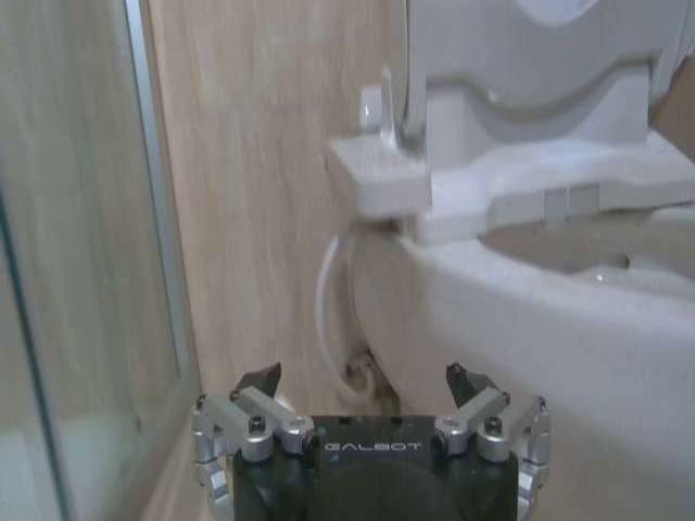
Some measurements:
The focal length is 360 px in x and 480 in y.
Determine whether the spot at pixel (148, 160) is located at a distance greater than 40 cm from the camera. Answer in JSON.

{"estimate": true}

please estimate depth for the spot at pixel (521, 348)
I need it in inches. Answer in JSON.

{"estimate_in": 10.2}

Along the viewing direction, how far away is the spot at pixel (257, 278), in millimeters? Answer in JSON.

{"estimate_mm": 797}

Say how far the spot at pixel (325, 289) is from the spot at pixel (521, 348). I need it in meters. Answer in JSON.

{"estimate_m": 0.353}

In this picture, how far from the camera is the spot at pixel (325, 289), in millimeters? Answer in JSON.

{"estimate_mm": 569}

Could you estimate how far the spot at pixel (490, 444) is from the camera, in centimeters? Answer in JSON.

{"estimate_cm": 12.1}

